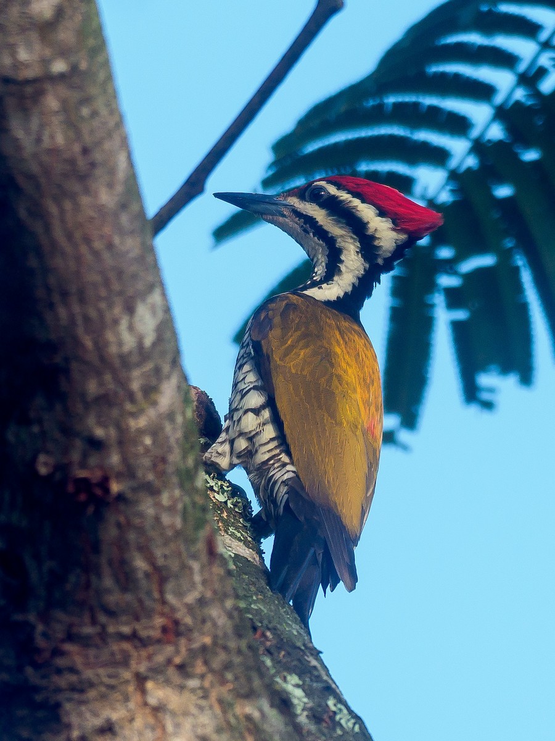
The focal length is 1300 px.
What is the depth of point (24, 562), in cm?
44.1
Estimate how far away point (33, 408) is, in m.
0.431
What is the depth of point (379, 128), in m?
0.614
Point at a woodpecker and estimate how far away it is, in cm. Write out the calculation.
Position in the image: (316, 379)
Endpoints: (301, 620), (338, 175)
Apparent span = √((338 - 301)² + (620 - 175)²) = 447 px
True span ≈ 26.0 cm
Distance = focal length · true span / apparent span = 1300 · 26.0 / 447 = 75.6 cm
